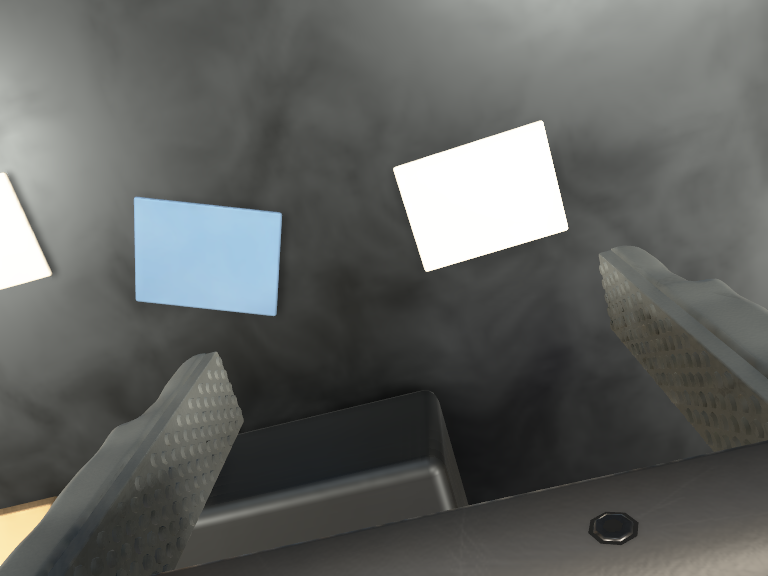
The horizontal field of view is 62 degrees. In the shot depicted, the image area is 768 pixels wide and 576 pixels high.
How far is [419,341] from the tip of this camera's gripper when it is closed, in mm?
184

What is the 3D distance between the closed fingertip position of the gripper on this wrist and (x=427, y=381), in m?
0.196

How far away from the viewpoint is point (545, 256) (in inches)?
13.79

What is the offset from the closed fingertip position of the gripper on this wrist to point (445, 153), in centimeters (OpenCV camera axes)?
(2.4, -8.5, 14.7)

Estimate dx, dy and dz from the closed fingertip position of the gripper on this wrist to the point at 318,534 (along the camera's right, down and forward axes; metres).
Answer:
(-0.040, 0.106, 0.130)

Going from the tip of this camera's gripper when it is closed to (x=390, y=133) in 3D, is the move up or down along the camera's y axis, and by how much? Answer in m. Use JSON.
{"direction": "up", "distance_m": 0.095}

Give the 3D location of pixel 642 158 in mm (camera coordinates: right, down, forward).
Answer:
(134, -67, 332)

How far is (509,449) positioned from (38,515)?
0.970ft

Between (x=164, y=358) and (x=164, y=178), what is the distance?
106 millimetres

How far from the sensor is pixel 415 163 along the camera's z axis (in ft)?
1.095

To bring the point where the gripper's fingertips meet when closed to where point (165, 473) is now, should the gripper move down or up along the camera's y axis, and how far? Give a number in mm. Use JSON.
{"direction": "down", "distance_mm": 25}

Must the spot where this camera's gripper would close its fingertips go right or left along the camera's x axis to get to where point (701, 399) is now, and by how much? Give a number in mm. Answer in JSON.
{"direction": "right", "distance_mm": 51}

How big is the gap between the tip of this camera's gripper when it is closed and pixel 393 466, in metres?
0.142

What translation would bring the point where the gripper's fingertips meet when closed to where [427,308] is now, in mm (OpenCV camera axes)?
(16, -4, 177)

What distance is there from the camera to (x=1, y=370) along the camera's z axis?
382 mm

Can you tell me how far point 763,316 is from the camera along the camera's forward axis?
0.381 feet

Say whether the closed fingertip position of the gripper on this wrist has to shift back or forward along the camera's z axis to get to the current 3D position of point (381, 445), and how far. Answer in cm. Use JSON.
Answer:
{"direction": "forward", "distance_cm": 14.2}

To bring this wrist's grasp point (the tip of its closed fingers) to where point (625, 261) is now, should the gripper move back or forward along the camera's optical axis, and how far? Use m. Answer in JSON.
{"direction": "back", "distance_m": 0.022}

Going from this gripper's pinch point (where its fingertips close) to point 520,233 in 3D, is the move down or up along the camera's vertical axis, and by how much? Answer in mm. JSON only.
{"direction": "up", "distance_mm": 44}

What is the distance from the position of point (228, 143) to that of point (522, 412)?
226 millimetres
